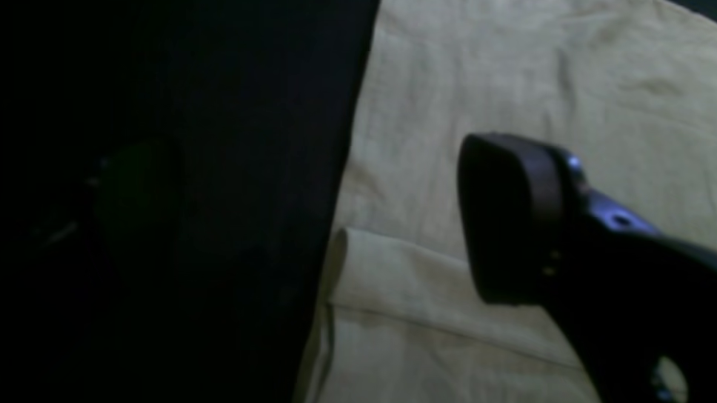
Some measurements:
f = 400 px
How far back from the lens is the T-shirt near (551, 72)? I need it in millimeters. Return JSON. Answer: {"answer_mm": 273}
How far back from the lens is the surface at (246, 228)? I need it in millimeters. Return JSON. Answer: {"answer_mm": 206}
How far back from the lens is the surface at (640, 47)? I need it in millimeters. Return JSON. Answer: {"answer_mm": 298}
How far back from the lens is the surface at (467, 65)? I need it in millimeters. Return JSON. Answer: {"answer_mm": 258}
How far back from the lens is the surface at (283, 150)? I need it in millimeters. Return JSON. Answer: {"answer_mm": 219}
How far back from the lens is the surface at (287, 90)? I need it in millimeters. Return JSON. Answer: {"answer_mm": 226}
